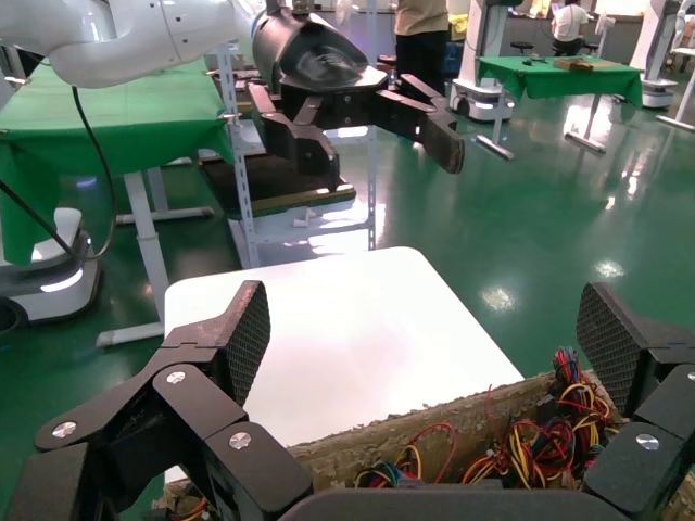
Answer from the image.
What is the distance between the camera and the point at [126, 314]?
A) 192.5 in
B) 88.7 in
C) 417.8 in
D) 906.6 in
B

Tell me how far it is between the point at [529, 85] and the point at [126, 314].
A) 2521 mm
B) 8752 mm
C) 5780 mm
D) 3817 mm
A

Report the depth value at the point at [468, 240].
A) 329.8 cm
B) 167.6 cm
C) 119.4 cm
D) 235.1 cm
D

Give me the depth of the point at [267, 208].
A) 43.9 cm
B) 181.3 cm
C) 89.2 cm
B

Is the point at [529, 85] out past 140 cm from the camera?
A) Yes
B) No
A

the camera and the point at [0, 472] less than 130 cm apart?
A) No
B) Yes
A

